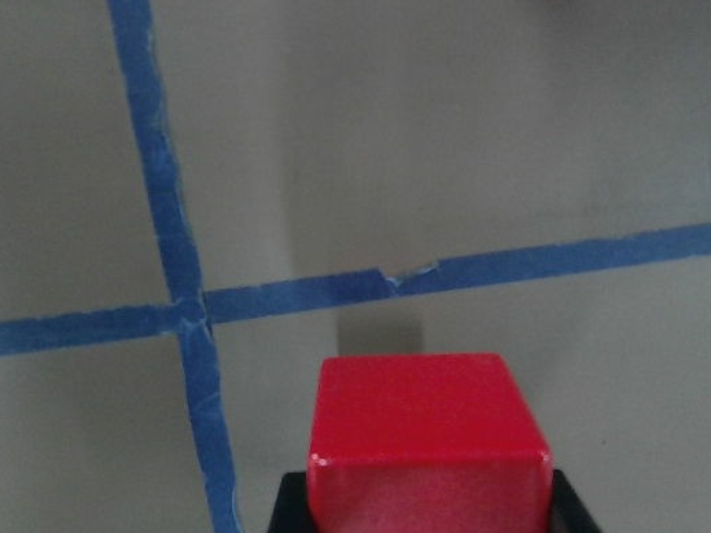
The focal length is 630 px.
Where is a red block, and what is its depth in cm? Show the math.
Pixel: (430, 463)
Edges: (308, 479), (551, 479)
Size in the image = 551 - 308 = 243 px
Actual size ≈ 4.9 cm
Depth = focal length × actual size / size in the image = 630 × 4.9 / 243 = 12.7 cm
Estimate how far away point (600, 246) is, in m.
0.186
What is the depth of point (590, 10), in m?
0.165
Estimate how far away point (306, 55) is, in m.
0.162
